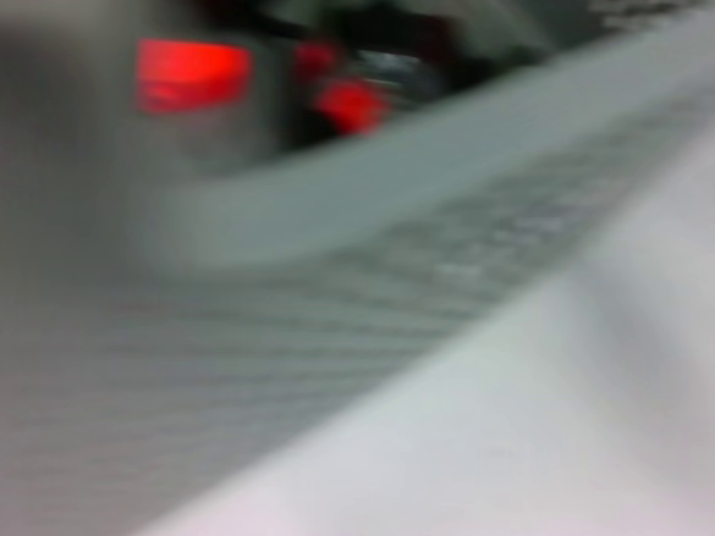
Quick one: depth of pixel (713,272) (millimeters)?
~313 millimeters.

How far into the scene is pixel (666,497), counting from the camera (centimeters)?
~26 centimeters.

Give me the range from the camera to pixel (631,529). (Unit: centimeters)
~24 centimeters.

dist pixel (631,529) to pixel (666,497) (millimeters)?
~20 millimeters.

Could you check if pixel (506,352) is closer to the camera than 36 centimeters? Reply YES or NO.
YES.

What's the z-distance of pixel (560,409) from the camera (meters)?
~0.26 meters.

